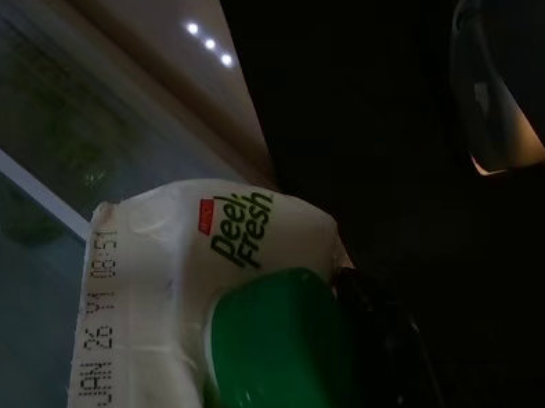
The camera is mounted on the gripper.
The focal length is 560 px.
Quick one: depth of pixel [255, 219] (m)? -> 0.086
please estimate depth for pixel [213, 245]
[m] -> 0.082
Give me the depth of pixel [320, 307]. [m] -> 0.075
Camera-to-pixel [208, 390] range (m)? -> 0.069
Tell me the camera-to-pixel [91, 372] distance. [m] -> 0.072
